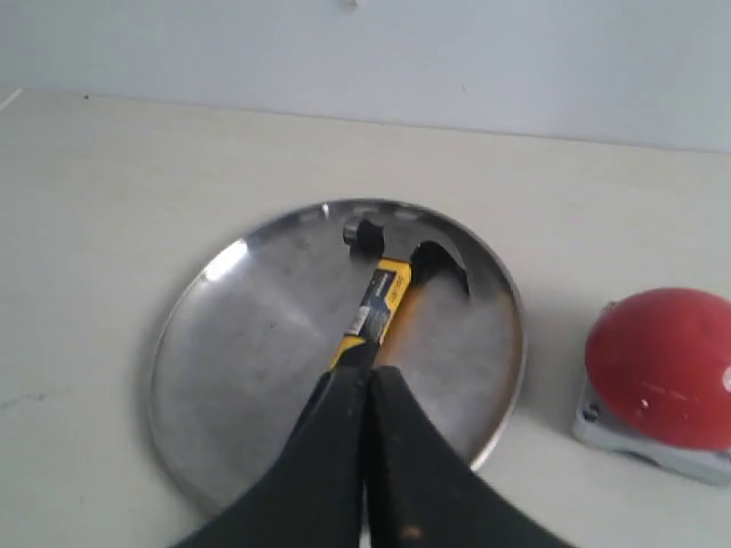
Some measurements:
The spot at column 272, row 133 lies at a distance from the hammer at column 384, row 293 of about 25.7cm.
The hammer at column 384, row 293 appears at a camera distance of 38.7cm.
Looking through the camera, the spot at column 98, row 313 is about 46.7cm away.
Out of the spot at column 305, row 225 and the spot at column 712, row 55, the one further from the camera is the spot at column 305, row 225.
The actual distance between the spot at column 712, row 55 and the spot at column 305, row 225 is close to 30.9cm.
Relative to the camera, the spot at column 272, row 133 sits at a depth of 56.7cm.
